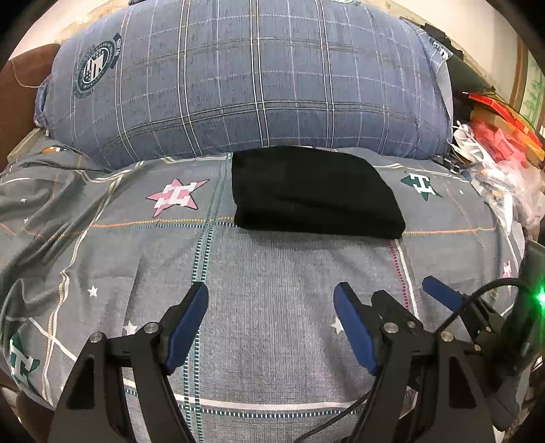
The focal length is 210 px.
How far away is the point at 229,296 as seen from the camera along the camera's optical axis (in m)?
0.199

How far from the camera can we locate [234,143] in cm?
43.2

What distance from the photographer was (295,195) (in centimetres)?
20.8

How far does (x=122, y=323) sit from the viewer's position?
0.167 metres

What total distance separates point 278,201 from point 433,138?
62.6 cm

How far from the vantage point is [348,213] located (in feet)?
0.704

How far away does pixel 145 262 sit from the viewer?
0.215m

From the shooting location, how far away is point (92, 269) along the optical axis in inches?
8.02

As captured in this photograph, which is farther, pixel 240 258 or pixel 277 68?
pixel 277 68

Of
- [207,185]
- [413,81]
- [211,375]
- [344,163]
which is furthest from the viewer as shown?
[413,81]

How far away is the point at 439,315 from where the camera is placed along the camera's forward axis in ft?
0.608

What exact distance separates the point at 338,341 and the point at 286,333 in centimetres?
5.2

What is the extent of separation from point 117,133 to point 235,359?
498mm

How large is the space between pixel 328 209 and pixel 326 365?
0.156 m

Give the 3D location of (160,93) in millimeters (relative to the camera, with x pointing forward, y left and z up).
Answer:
(330, 234, 288)

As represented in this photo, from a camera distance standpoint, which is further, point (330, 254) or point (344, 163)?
point (344, 163)

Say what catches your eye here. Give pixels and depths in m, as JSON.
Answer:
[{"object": "black pants", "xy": [313, 194], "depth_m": 0.213}, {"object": "grey patterned bedspread", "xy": [273, 283], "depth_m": 0.211}, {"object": "large blue plaid pillow", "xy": [245, 78], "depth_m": 0.352}]

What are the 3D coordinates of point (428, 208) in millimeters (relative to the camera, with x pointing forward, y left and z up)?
(298, -283, 37)
